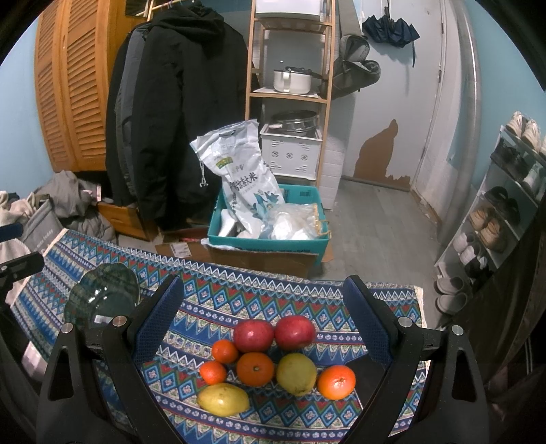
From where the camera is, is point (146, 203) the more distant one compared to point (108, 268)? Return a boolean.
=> true
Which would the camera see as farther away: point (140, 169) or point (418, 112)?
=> point (418, 112)
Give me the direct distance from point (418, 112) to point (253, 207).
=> about 151.5 centimeters
